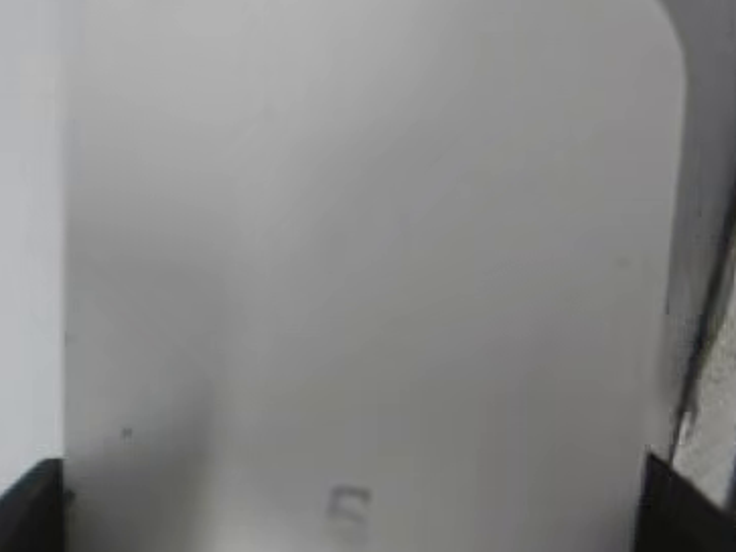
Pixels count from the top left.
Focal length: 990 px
Calculate the distance from the eraser @ column 355, row 388 to point column 708, row 518.
=> Around 3.7 centimetres, point to point.
Calculate the distance from point column 102, row 459 to point column 149, row 27.
=> Around 4.3 centimetres, point to point.
Calculate the distance from point column 722, row 433 to point column 278, row 244.
=> Around 8.9 centimetres, point to point.
Calculate the distance from point column 78, row 546 to point column 47, row 439.
=> Around 7.5 centimetres, point to point.
Which one is less deep in the scene, point column 722, row 433 or point column 708, row 518?
=> Point column 708, row 518, by the look of it.
Compute the depth of point column 149, row 27 in camera coordinates.
=> It's 9.6 centimetres away.
Please determine whether point column 278, row 244 is closer to the camera than point column 47, row 439. Answer yes or no.
=> Yes.
Say the depth of the eraser @ column 355, row 388.
=> Approximately 9.8 centimetres.
